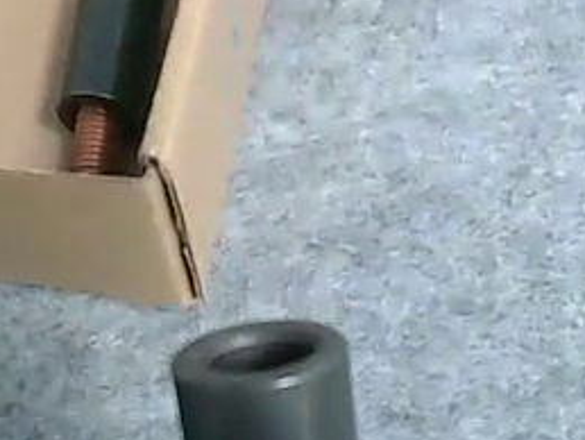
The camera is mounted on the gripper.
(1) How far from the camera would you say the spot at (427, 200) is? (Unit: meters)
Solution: 0.220
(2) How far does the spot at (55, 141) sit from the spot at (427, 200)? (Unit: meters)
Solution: 0.081
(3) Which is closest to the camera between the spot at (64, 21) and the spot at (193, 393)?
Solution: spot at (193, 393)
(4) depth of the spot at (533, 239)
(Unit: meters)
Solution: 0.215
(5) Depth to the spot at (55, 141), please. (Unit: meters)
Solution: 0.227
